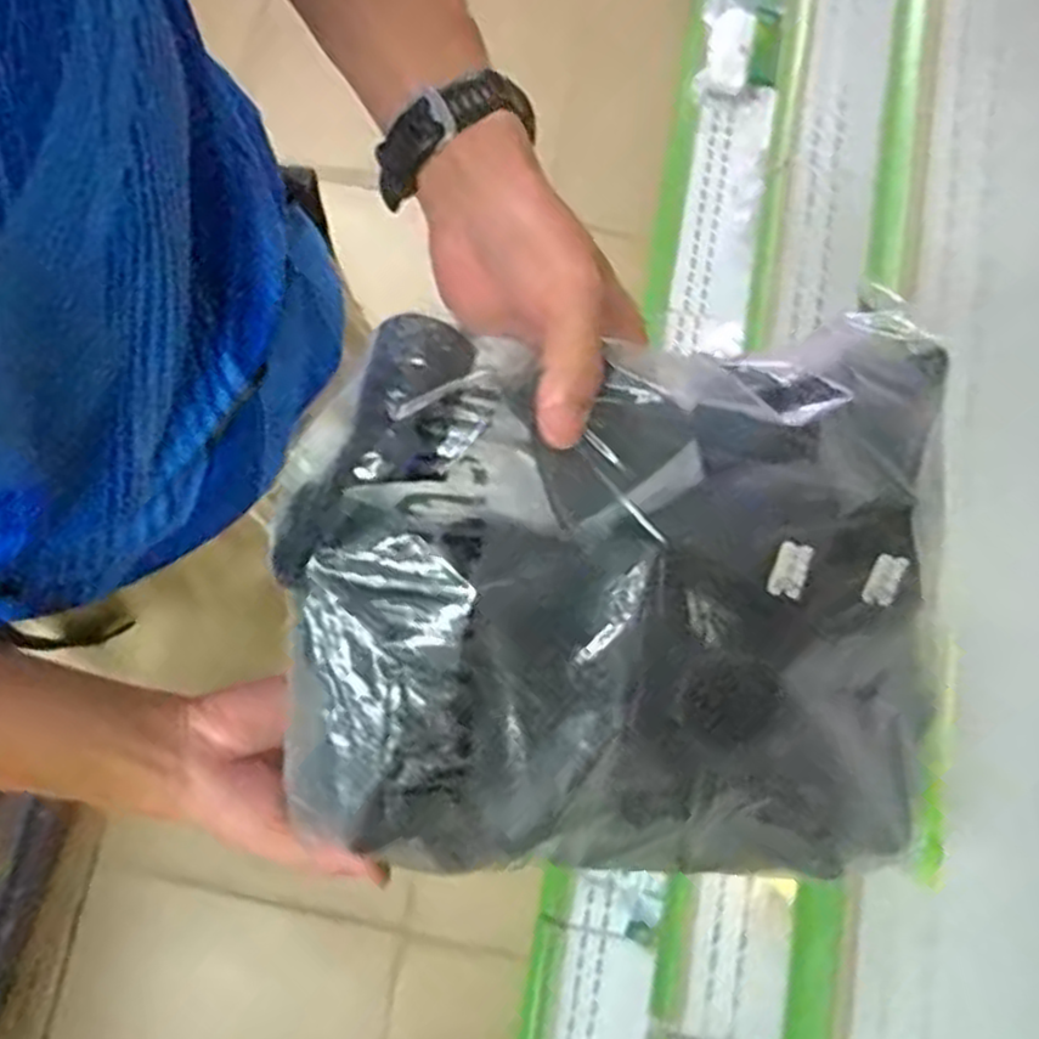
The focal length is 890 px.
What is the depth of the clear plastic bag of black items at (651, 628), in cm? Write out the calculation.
Opposite edges: (273, 572), (918, 572)
True size ≈ 29.5 cm
Size in pixels = 918 − 273 = 645 px
Depth = focal length × true size ÷ size in pixels = 890 × 29.5 ÷ 645 = 40.7 cm
